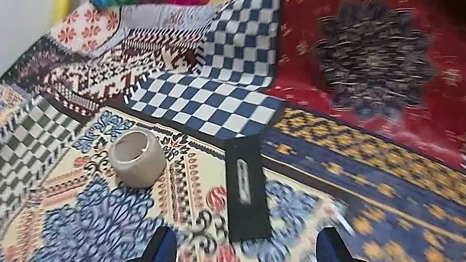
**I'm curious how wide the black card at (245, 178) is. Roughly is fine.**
2 cm

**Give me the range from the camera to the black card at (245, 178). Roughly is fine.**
18 cm

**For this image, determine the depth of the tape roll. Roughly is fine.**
19 cm

